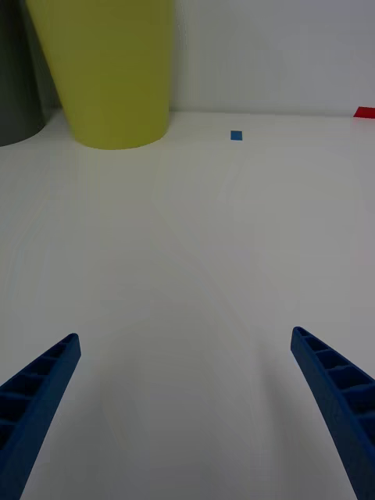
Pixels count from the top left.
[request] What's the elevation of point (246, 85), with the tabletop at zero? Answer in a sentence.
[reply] It's 4.8 cm up.
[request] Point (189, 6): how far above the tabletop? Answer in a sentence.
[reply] Its height is 15.8 cm.
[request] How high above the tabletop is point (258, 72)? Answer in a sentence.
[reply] It's 7.0 cm up.
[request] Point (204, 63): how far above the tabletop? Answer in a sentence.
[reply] It's 8.1 cm up.
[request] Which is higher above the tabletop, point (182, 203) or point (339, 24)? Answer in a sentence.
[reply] Point (339, 24) is higher.
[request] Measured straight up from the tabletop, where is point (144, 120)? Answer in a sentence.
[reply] It's 3.7 cm up.
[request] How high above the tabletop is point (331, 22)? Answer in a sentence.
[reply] It's 14.0 cm up.
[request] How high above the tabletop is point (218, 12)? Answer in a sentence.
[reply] It's 15.1 cm up.
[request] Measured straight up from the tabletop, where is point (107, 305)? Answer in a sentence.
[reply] It's 0.0 cm up.
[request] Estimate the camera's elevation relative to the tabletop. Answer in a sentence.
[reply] The camera is at 19.8 cm.
